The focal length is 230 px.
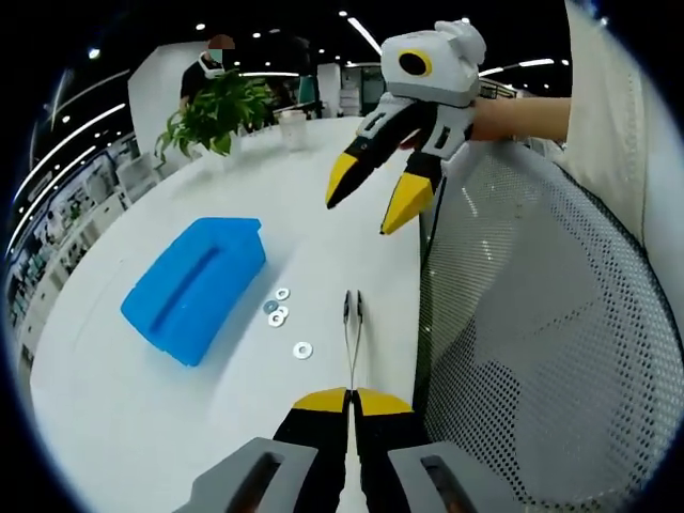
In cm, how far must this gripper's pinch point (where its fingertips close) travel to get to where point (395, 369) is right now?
5.7

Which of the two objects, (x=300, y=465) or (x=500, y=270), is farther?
(x=500, y=270)

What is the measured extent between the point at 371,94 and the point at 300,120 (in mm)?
5797

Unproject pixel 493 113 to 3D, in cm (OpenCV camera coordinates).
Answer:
(13.9, -16.7, 14.8)

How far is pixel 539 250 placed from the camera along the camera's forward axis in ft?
0.470

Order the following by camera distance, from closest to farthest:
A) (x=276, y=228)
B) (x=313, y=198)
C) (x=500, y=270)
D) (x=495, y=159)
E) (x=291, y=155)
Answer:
(x=500, y=270) < (x=495, y=159) < (x=276, y=228) < (x=313, y=198) < (x=291, y=155)

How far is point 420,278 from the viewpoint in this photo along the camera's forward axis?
0.756 feet

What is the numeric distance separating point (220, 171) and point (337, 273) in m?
0.654

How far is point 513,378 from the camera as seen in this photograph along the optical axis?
12.8cm

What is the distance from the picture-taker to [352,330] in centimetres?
19.0

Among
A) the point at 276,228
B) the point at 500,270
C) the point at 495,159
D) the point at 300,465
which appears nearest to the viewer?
the point at 300,465

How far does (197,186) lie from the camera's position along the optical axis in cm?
52.0

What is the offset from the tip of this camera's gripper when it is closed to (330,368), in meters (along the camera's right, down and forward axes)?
(-0.022, 0.011, 0.051)

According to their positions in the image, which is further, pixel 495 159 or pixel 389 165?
pixel 389 165

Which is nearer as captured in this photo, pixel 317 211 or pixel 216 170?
pixel 317 211

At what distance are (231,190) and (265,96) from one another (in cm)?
37.2

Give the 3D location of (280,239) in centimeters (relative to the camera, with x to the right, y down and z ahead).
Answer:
(-9.9, -5.3, 28.5)

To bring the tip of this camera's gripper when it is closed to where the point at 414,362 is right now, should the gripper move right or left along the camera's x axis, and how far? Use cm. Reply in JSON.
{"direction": "right", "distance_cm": 4.3}

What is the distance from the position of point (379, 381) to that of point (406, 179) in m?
0.149

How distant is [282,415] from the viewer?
0.139 m

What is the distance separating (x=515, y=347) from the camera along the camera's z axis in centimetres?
14.2

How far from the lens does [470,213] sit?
0.245 meters

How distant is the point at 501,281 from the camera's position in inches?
7.18

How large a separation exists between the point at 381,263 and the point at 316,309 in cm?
8.8

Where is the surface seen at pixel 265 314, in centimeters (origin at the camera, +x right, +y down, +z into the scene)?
(-8.6, 3.4, 20.3)

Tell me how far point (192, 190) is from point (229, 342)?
57.6cm

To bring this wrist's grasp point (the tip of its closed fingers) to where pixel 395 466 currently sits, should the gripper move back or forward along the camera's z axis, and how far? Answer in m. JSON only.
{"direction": "back", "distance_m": 0.070}
